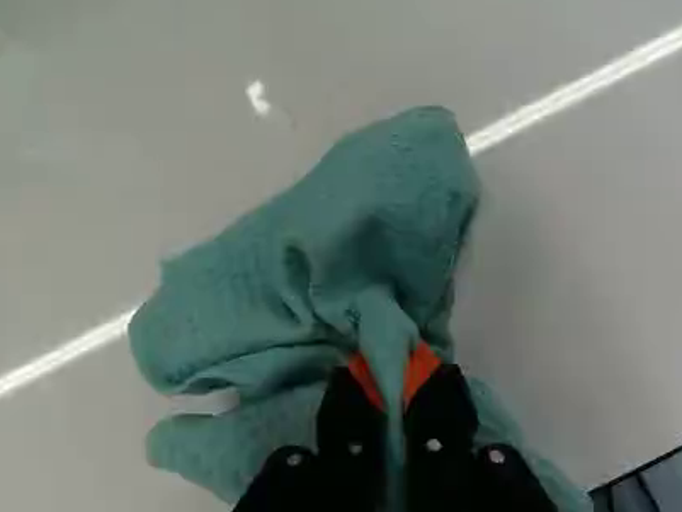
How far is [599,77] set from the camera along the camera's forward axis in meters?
0.216

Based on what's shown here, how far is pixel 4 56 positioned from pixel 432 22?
322mm

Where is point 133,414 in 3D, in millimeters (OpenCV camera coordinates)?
(-116, 90, 238)

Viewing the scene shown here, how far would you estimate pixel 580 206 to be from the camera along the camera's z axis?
0.201m

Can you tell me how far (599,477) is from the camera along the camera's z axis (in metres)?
0.165

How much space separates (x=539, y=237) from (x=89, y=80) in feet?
1.049

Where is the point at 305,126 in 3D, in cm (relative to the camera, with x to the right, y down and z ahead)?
(-2.1, -7.8, 25.9)

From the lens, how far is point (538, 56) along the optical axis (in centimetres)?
22.9

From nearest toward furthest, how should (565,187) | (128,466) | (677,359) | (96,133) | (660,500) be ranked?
1. (677,359)
2. (565,187)
3. (128,466)
4. (96,133)
5. (660,500)

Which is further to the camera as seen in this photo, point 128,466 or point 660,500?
point 660,500

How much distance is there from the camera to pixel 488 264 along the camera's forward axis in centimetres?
20.6

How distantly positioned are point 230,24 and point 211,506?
0.975ft

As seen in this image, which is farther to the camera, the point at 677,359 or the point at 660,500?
the point at 660,500

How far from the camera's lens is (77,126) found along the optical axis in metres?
0.306

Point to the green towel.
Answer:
[344, 245]

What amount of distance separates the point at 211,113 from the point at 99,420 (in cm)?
19.7

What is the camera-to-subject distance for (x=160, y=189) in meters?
0.275

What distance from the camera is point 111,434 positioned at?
0.238m
